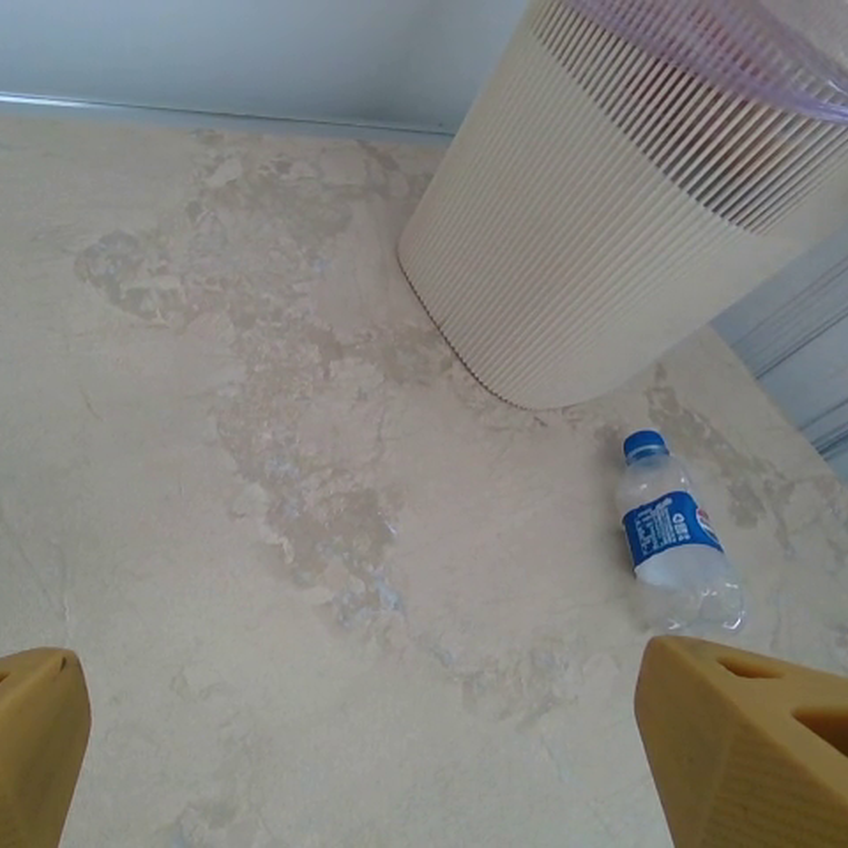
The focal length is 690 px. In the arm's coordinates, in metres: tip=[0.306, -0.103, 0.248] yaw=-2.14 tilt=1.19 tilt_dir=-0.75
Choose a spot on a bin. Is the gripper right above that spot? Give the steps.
Bin: at (622, 212)
Spot straight below the gripper: below the image
Error right in the image ≈ 0.196 m
Error up in the image ≈ 0.312 m
Image right, in the arm's axes = (cos(yaw), sin(yaw)) = (cos(-2.14), sin(-2.14)) = (-0.539, -0.842)
Image up, in the arm's axes = (-sin(yaw), cos(yaw)) = (0.842, -0.539)
Move = error right × image right + error up × image up = 0.196 × (-0.539, -0.842) + 0.312 × (0.842, -0.539) = (0.157, -0.333) m
Target = tip + move = (0.306, -0.103) + (0.157, -0.333) = (0.463, -0.436) m
Length of the move = √(0.157² + (-0.333)²) = 0.368 m
Lined up (within 0.02 m)? 0.368 ≥ 0.02, so no
